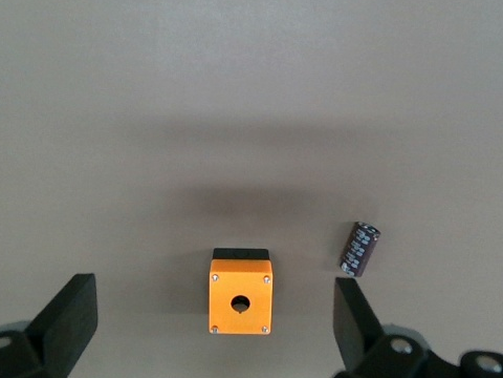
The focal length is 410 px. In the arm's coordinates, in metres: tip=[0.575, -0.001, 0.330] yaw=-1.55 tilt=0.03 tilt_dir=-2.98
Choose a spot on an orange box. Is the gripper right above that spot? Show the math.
Orange box: at (241, 273)
Spot straight below the gripper: (232, 147)
Error right in the image ≈ 0.009 m
Error up in the image ≈ -0.134 m
Image right, in the arm's axes = (cos(yaw), sin(yaw)) = (cos(-1.55), sin(-1.55)) = (0.021, -1.000)
Image up, in the arm's axes = (-sin(yaw), cos(yaw)) = (1.000, 0.021)
Move = error right × image right + error up × image up = 0.009 × (0.021, -1.000) + (-0.134) × (1.000, 0.021) = (-0.134, -0.012) m
Goal = tip + move = (0.575, -0.001) + (-0.134, -0.012) = (0.441, -0.013) m
Distance to move = √((-0.134)² + (-0.012)²) = 0.135 m
Lined up (within 0.02 m)? 0.135 ≥ 0.02, so no
